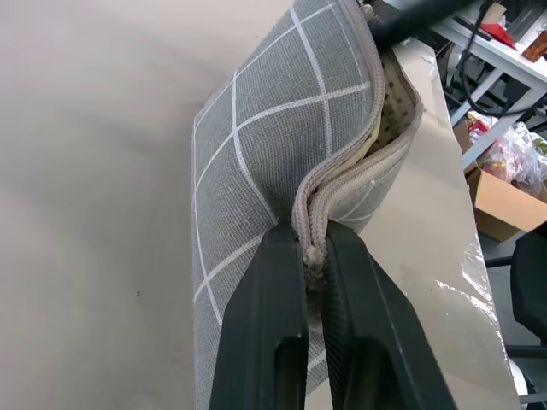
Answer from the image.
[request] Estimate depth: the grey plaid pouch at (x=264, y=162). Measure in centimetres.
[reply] About 11.3 cm.
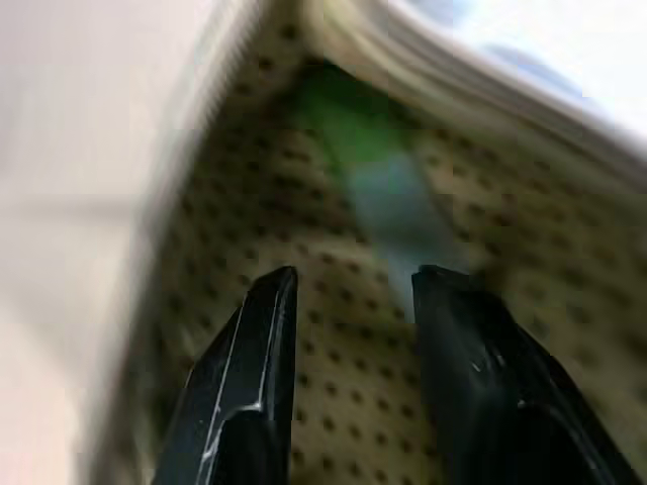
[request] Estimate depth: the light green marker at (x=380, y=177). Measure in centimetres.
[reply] About 11.3 cm.
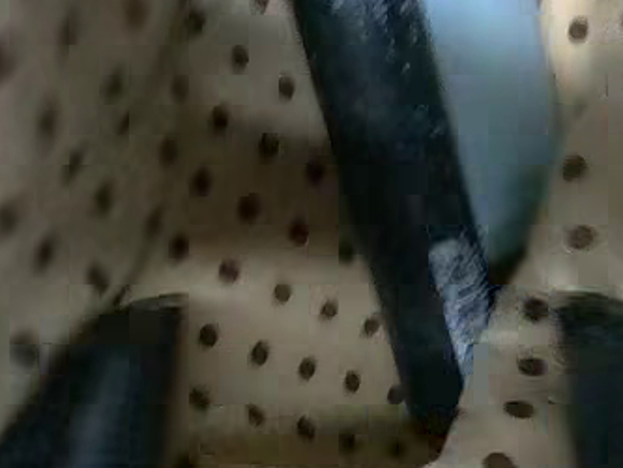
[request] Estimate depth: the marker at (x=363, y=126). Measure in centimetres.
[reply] About 10.9 cm.
